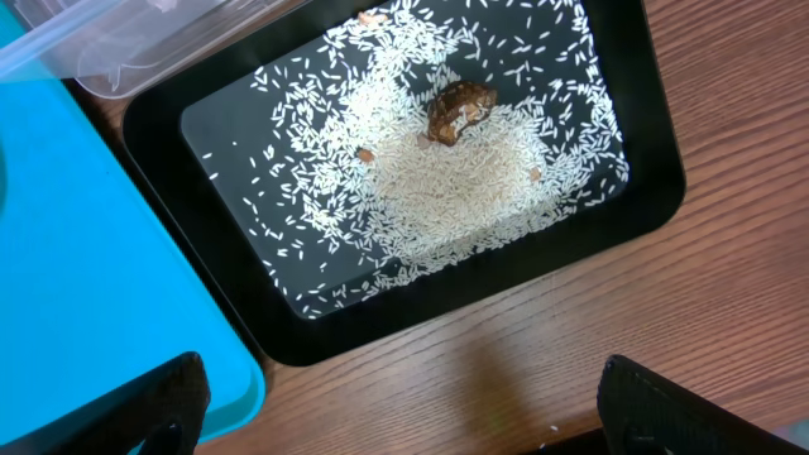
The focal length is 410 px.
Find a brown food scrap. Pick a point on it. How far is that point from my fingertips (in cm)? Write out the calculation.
Where the fingertips would meet: at (400, 376), depth ~ 9.5 cm
Brown food scrap: at (462, 106), depth ~ 22.6 cm
Forward = object depth - fingertip depth = 22.6 - 9.5 = 13.1 cm
Right of the fingertips ~ 3.4 cm
Down from the fingertips ~ -10.0 cm
Distance = sqrt(forward**2 + right**2 + down**2) = sqrt(13.1**2 + 3.4**2 + (-10.0)**2) = 16.8 cm
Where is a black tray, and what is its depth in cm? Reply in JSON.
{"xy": [296, 340], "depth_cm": 28.6}
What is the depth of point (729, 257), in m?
0.28
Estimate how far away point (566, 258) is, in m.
0.25
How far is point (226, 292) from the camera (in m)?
0.25
